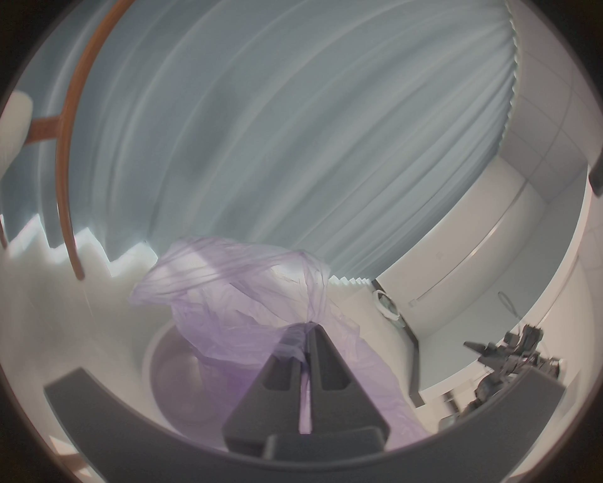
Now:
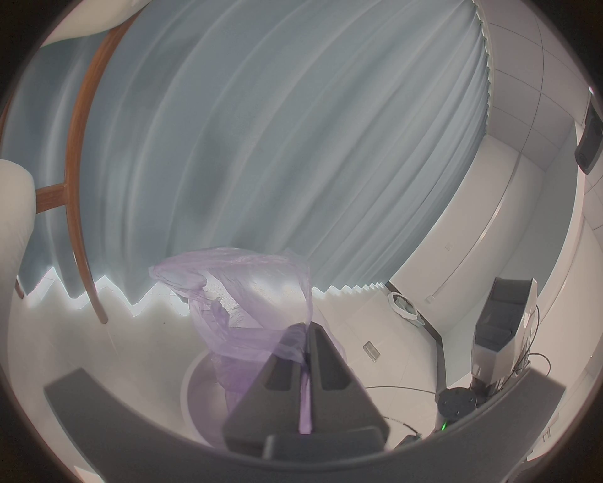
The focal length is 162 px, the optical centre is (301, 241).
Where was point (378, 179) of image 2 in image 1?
[385, 170]
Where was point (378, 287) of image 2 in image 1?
[364, 283]
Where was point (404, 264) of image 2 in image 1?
[393, 265]
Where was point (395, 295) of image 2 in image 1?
[380, 294]
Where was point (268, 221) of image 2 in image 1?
[265, 192]
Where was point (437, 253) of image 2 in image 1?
[428, 260]
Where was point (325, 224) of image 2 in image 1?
[324, 207]
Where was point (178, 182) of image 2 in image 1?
[178, 134]
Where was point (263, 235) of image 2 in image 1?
[258, 206]
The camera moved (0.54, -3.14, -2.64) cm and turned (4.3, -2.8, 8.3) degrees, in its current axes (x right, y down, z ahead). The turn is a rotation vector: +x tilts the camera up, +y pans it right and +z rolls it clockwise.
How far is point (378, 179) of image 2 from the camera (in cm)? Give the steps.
Same point in image 1: (385, 170)
Lens distortion: too large to triangulate
Depth ≈ 60.2 cm
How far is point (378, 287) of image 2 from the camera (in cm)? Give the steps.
Same point in image 1: (364, 283)
Lens distortion: too large to triangulate
Depth ≈ 189.0 cm
